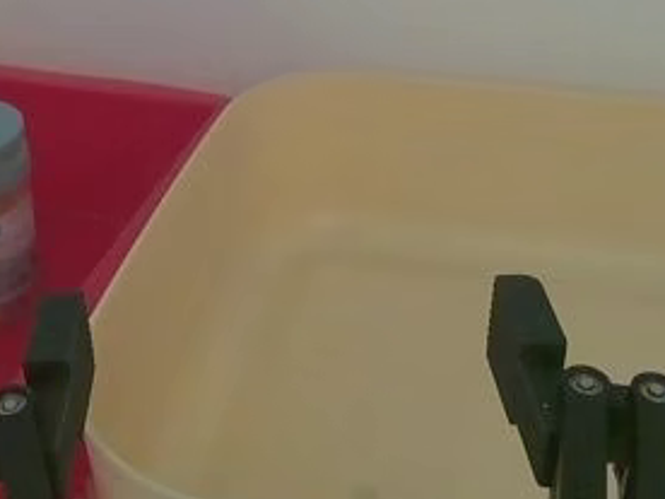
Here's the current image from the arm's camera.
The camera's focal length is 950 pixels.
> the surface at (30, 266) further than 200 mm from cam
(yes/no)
yes
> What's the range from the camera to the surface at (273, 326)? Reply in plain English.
392 mm, roughly.
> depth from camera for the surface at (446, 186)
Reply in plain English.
Depth: 431 mm.
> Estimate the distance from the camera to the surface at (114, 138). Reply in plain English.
Looks like 420 mm.
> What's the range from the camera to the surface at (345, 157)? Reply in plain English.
The depth is 430 mm.
